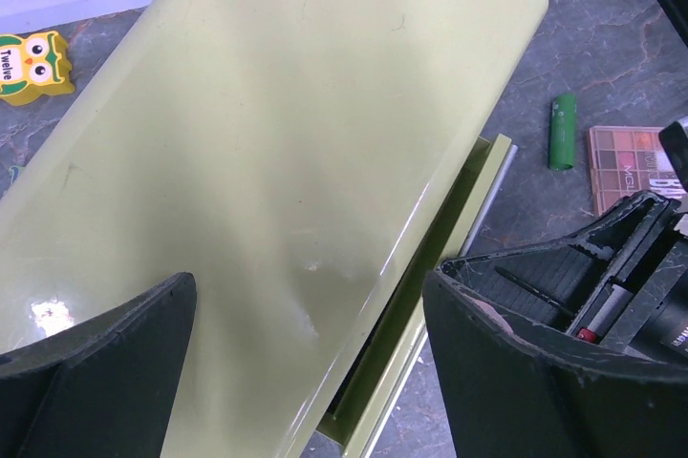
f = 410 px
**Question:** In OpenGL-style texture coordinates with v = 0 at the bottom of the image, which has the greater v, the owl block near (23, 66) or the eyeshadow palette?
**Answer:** the owl block

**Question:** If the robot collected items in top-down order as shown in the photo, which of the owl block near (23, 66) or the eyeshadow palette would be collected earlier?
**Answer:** the owl block

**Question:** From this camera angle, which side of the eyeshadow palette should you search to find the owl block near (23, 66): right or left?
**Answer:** left

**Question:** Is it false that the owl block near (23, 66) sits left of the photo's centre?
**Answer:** no

